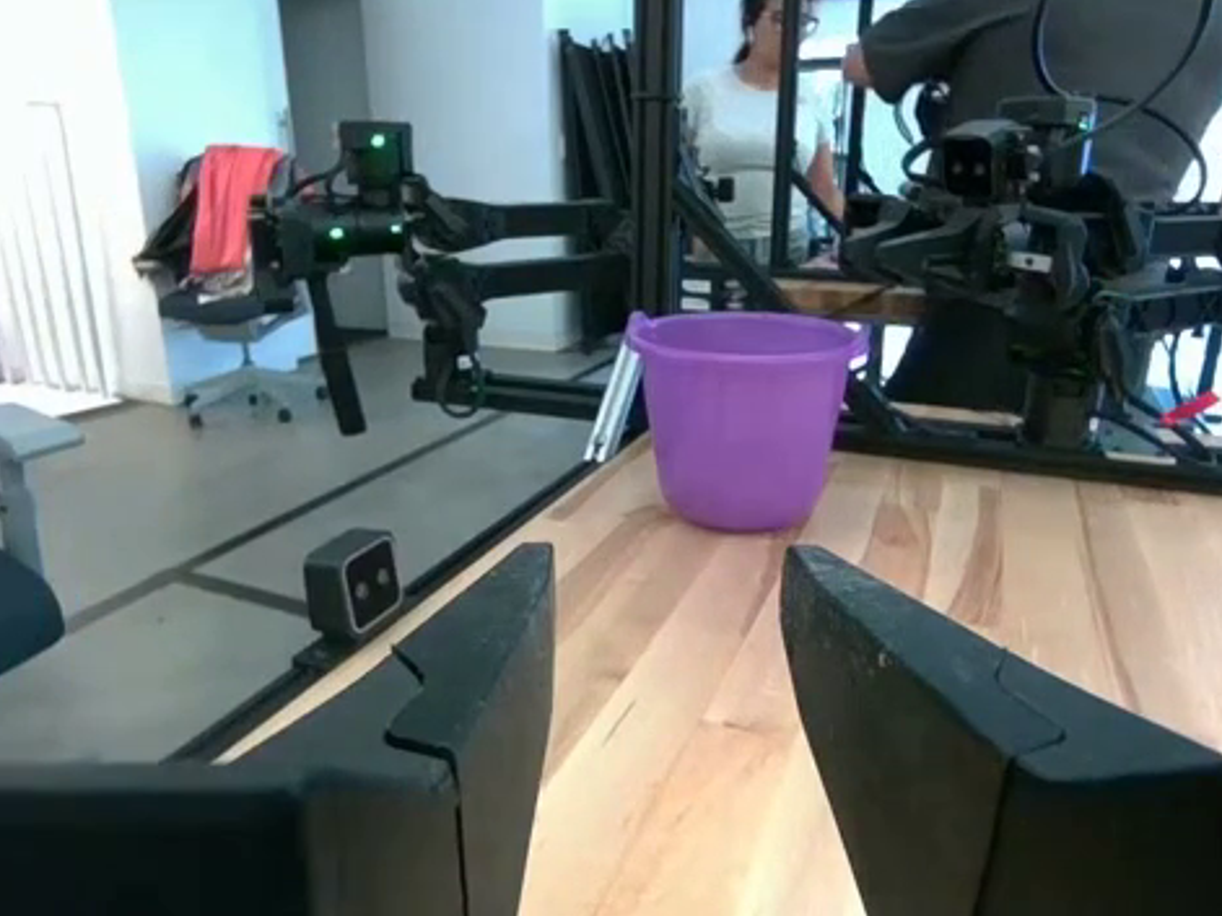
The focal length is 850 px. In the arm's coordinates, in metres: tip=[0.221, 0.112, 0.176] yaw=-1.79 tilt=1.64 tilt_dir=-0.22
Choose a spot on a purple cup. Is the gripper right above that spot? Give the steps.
Purple cup: at (745, 413)
Where the gripper would land: below the picture
Gap right in the picture ≈ 0.074 m
Gap up in the picture ≈ 0.426 m
Picture right, in the arm's axes = (cos(yaw), sin(yaw)) = (cos(-1.79), sin(-1.79)) = (-0.217, -0.976)
Picture up, in the arm's axes = (-sin(yaw), cos(yaw)) = (0.976, -0.217)
Move = gap right · picture right + gap up · picture up = 0.074 · (-0.217, -0.976) + 0.426 · (0.976, -0.217) = (0.400, -0.165) m
Goal = tip + move = (0.221, 0.112) + (0.400, -0.165) = (0.621, -0.053) m
Length of the move = √(0.400² + (-0.165)²) = 0.433 m
Lined up (within 0.02 m)? 0.433 ≥ 0.02, so no
